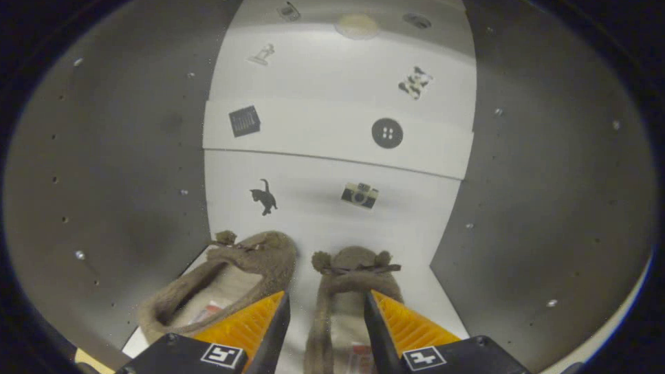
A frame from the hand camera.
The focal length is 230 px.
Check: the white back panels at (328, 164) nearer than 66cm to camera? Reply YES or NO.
YES
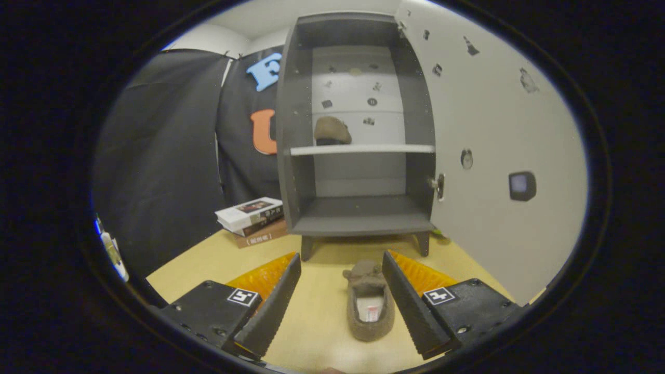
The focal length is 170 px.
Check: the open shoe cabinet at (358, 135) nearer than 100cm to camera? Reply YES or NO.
YES
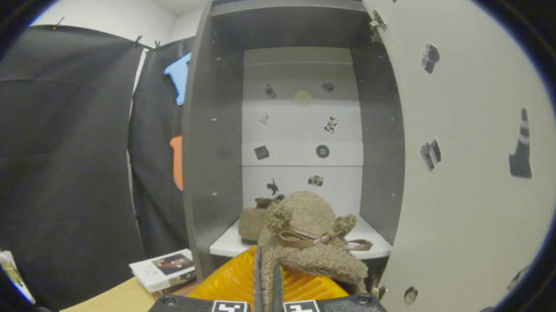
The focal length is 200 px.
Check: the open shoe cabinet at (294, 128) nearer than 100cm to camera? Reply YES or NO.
YES
